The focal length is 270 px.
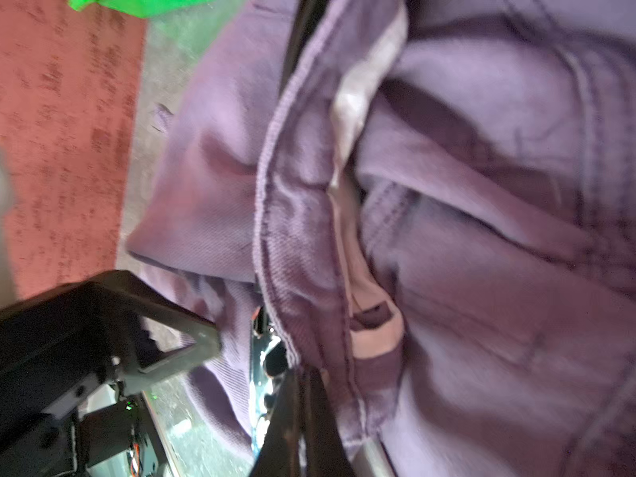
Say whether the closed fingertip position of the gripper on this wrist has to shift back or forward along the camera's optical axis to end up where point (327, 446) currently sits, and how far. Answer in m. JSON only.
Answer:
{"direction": "back", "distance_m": 0.032}

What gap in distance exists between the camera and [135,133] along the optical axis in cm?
47.3

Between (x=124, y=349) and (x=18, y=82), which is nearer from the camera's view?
(x=124, y=349)

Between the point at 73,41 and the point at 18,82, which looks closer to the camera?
the point at 18,82

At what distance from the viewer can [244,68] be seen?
14.4cm

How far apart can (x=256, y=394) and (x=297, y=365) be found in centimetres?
3.0

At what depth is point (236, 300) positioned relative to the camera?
150 millimetres

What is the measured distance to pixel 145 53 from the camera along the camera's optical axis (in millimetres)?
454

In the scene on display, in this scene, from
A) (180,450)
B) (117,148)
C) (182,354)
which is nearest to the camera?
(182,354)

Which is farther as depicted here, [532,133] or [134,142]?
[134,142]

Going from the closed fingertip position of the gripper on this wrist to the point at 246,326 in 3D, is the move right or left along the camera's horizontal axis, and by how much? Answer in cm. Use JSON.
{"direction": "left", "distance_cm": 3.3}

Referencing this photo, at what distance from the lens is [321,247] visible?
101mm

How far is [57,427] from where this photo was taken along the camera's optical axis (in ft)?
0.405

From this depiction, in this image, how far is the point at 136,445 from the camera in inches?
14.81

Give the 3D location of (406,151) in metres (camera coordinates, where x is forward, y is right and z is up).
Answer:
(0.096, 0.031, 0.028)

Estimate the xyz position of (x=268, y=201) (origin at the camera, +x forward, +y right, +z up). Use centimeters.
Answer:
(9.6, -1.9, 1.3)

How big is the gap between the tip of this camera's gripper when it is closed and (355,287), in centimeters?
4.2

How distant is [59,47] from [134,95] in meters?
0.123

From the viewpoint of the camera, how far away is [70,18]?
42.4 centimetres

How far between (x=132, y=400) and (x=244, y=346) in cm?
40.0

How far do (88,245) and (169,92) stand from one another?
0.388 m

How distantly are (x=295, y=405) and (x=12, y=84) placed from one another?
65.0 centimetres

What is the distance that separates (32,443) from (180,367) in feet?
0.210

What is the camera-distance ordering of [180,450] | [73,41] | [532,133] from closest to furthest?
[532,133] → [180,450] → [73,41]

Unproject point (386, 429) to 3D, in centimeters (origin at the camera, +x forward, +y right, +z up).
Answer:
(12.2, 3.0, -7.9)

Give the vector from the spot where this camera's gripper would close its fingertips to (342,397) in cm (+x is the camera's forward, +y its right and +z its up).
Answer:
(0.5, 1.4, -0.5)

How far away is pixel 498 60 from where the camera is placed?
82 millimetres
